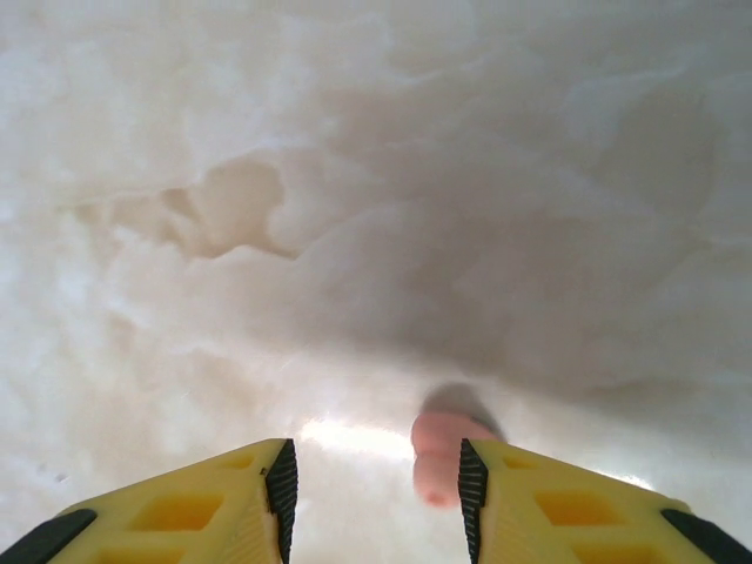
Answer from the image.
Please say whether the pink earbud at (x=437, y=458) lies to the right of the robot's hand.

Yes

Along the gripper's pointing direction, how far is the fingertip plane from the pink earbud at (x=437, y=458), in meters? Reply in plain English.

The along-axis distance from the fingertips to the pink earbud at (x=437, y=458) works out to 0.012 meters.

